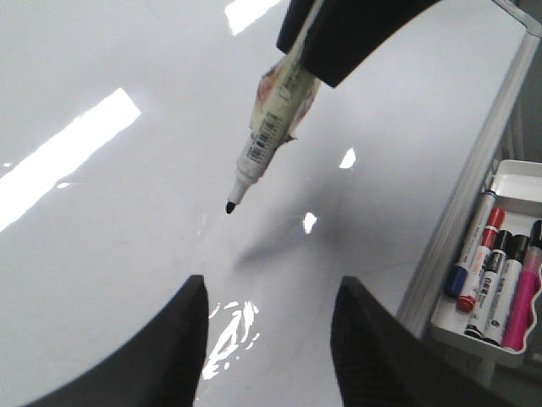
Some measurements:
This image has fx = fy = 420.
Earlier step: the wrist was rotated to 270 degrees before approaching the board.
please estimate depth for the marker seen at (271, 136)
Give it in inches.
About 7.4 inches.
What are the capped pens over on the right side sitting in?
a white tray
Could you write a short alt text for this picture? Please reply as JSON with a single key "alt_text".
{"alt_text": "A marker held in front of a shiny whiteboard, with more markers in a white tray at the right and two black gripper fingers at the bottom."}
What's the camera's distance to the white tray seen at (518, 174) (inches)?
Somewhere near 22.7 inches.
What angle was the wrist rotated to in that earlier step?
270 degrees
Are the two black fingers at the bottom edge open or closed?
open
